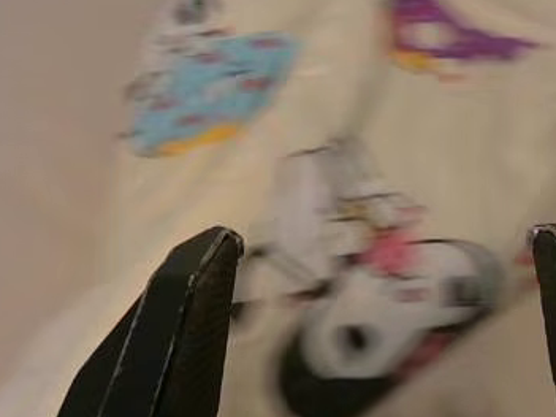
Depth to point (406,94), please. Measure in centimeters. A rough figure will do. 43 cm from the camera.
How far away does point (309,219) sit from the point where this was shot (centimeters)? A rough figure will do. 37 cm or so.
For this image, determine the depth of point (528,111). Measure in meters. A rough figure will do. Around 0.44 m.
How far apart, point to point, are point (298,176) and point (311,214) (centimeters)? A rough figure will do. About 2 cm.
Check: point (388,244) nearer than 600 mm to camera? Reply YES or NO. YES.
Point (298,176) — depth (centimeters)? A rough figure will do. Its depth is about 37 cm.
